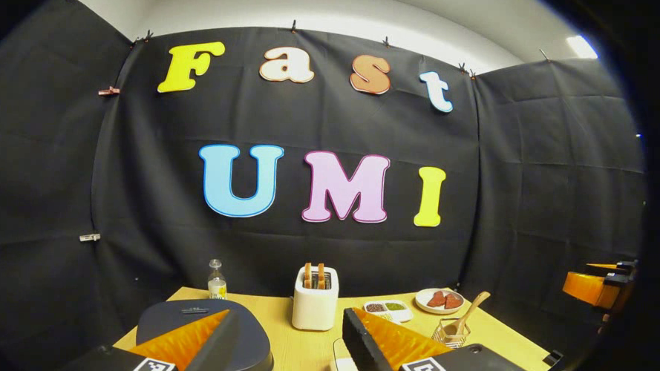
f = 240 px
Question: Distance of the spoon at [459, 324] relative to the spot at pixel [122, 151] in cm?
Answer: approx. 138.0 cm

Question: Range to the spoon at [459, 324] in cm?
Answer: approx. 42.8 cm

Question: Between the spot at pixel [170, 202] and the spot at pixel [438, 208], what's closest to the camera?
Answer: the spot at pixel [170, 202]

